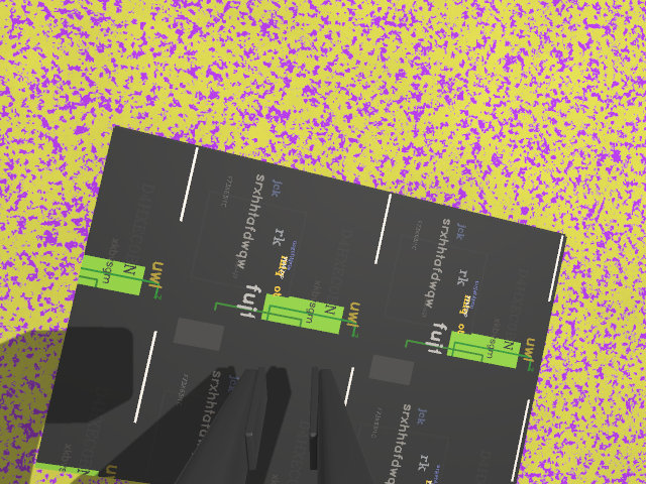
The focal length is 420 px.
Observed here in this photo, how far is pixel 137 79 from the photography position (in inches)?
6.82

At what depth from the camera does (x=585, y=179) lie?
20.0cm

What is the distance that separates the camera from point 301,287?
0.523 feet

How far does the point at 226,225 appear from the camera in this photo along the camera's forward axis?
15.6 centimetres

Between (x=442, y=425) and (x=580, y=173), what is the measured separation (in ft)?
0.433

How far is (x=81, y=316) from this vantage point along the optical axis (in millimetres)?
149

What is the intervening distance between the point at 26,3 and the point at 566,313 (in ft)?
0.874

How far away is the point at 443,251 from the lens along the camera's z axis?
16.7 centimetres

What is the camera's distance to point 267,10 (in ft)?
0.590

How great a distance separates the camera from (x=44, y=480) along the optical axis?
0.557 ft

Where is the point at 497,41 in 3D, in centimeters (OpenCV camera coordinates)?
(7.9, -9.1, 19.3)

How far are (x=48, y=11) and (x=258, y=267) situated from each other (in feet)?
0.437

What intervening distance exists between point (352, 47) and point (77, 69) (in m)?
0.114

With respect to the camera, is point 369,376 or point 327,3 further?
point 327,3

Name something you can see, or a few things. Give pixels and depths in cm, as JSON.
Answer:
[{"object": "book", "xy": [290, 304], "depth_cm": 15.9}]

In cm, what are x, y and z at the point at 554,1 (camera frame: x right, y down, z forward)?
(10.8, -11.2, 19.7)

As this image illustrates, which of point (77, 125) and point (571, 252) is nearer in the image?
point (77, 125)

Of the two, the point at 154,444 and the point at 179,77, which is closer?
the point at 154,444
